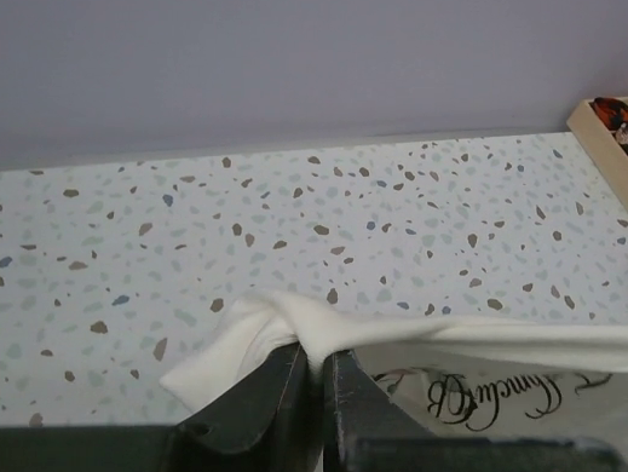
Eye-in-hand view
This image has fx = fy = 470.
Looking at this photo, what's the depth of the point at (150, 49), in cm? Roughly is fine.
The camera is 58 cm from the point at (150, 49).
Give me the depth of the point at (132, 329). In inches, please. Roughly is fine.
Approximately 21 in.
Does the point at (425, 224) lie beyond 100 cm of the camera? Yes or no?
No
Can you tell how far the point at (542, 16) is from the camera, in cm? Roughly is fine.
About 65 cm.
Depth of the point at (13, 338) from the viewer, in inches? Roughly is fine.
About 21 in.
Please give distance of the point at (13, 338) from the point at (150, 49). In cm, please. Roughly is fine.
The distance is about 36 cm.
